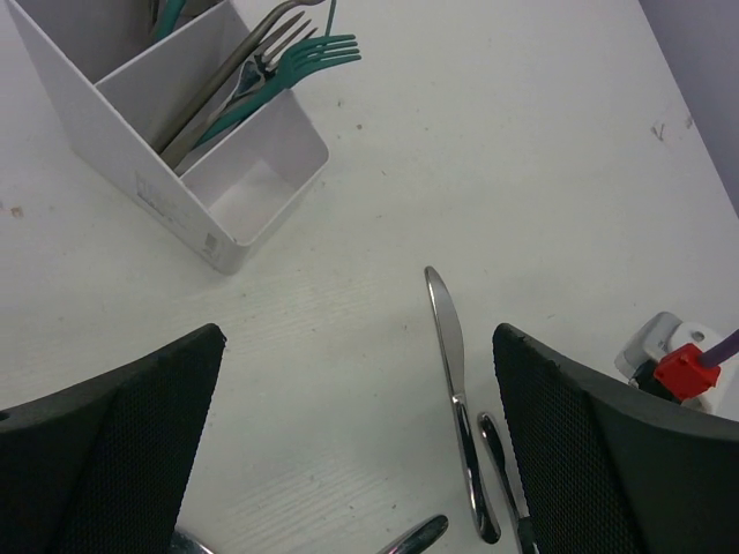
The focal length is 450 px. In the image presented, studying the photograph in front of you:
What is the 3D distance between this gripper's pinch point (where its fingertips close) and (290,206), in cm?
17.2

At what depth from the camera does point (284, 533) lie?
297mm

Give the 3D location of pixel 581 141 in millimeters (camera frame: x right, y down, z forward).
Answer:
(239, -163, 522)

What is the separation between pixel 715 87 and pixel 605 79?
203 mm

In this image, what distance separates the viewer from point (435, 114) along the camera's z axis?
443 mm

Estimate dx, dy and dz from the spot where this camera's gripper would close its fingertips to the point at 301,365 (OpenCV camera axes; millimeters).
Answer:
(-47, 38, 182)

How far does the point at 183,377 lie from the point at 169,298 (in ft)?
0.678

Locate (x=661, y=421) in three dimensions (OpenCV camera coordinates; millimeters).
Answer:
(44, 22, 68)

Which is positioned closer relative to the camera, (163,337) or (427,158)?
(163,337)

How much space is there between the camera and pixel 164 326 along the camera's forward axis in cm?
30.0

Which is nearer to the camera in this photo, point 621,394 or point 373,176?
point 621,394

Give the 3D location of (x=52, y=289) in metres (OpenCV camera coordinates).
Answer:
(-0.204, 0.005, 0.280)

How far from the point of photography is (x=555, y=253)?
1.511ft

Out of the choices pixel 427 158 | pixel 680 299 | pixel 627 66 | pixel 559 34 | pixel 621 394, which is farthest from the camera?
pixel 627 66

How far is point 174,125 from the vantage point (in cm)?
28.3

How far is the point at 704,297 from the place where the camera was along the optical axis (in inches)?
21.32

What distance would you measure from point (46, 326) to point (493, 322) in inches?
13.24

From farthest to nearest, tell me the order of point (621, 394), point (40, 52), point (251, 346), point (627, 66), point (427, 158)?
1. point (627, 66)
2. point (427, 158)
3. point (251, 346)
4. point (40, 52)
5. point (621, 394)

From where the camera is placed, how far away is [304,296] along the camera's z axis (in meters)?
0.343

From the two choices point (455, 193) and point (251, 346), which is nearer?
point (251, 346)

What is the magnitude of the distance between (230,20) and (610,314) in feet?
1.422

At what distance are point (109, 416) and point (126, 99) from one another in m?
0.207

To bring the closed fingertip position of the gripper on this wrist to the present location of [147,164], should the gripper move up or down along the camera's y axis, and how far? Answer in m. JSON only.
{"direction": "up", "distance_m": 0.086}

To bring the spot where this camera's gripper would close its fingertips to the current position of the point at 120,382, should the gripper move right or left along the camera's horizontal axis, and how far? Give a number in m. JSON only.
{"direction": "left", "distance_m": 0.047}

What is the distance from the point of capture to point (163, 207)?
0.279 metres

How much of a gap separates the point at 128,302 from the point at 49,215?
2.97 inches

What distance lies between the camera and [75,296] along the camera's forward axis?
284 millimetres
